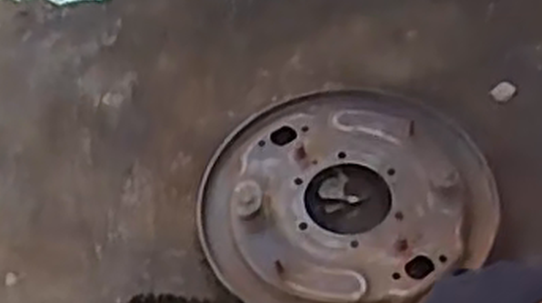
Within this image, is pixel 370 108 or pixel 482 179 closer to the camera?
pixel 482 179

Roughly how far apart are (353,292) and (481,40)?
1.184 feet

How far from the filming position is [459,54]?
3.327 ft

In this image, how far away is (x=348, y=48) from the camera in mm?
1031

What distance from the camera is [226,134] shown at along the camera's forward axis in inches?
38.63

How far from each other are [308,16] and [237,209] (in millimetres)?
294

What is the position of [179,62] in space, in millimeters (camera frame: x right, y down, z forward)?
(-106, -103, 1050)

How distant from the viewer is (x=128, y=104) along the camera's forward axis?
3.355ft

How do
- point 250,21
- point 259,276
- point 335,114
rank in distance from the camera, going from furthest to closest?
point 250,21 > point 335,114 > point 259,276

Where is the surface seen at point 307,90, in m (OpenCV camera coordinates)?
(0.041, -0.068, 0.994)

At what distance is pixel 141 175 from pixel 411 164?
28.9 centimetres

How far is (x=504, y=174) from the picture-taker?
92.7 centimetres

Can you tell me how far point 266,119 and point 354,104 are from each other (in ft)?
0.326

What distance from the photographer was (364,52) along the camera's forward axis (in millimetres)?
1029

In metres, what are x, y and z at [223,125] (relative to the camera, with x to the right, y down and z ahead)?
(-0.052, -0.029, 0.993)

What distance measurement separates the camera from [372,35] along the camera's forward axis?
104.3 centimetres

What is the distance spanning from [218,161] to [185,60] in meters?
0.172

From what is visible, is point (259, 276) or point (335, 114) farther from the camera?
point (335, 114)

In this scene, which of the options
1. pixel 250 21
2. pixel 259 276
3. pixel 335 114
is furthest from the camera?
pixel 250 21

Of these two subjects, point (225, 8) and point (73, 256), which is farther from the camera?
point (225, 8)

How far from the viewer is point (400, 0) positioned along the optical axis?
1.068 metres

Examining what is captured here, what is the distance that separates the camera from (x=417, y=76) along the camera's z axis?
3.311 feet

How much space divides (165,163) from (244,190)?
0.114m
